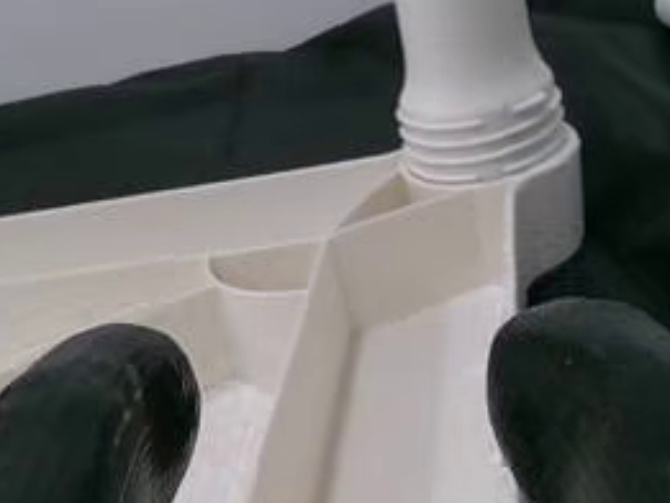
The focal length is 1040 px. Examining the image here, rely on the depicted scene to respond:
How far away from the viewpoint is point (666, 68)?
0.413 metres

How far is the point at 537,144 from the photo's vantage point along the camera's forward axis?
0.977 ft

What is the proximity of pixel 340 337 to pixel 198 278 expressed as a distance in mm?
59

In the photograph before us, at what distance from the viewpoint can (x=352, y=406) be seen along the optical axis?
0.841 feet

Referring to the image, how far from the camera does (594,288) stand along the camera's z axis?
0.282m

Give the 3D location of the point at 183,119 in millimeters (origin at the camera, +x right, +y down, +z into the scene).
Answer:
(-77, -66, 517)

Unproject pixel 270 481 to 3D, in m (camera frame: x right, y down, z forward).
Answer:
(-0.013, 0.047, 0.210)

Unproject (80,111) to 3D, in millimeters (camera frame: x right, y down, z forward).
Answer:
(-134, -74, 536)

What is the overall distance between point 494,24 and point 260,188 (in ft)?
0.307

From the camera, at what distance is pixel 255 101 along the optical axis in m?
0.511

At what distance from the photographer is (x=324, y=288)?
0.918 feet

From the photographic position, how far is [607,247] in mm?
300

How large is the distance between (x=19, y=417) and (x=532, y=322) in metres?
0.047

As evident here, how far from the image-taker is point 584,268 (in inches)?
11.62

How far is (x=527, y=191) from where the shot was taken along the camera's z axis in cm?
29.6

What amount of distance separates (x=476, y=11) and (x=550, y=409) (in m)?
0.214
